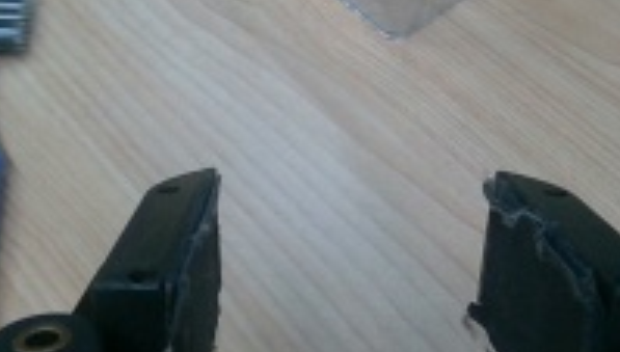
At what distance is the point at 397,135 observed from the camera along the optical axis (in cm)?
22.3

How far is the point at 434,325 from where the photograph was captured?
0.19 m

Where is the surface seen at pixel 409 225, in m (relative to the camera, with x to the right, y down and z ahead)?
(0.030, 0.015, 0.206)

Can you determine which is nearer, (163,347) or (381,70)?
(163,347)

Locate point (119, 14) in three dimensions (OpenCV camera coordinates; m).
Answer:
(-0.067, -0.057, 0.238)

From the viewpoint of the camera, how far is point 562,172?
8.71 inches

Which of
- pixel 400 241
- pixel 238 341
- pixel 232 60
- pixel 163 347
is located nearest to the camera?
pixel 163 347

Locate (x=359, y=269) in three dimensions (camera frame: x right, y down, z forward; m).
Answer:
(0.014, 0.027, 0.197)

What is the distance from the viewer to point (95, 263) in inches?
7.49

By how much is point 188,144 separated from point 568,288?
15.2 cm

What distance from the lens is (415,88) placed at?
23.3 centimetres

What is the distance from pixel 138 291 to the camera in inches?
2.83

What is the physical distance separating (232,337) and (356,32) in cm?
11.9

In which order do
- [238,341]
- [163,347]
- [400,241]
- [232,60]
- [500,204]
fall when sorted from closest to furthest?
[163,347] < [500,204] < [238,341] < [400,241] < [232,60]

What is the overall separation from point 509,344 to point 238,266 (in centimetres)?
11.0

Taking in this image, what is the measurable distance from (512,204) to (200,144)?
0.13 metres

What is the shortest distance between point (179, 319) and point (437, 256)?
0.14 meters

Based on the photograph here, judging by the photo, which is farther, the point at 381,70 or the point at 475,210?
the point at 381,70

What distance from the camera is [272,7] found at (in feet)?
0.81

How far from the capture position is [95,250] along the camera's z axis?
0.19 meters

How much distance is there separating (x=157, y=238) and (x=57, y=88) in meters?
0.15

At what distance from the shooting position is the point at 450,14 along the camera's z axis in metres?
0.25

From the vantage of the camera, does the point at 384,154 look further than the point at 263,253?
Yes
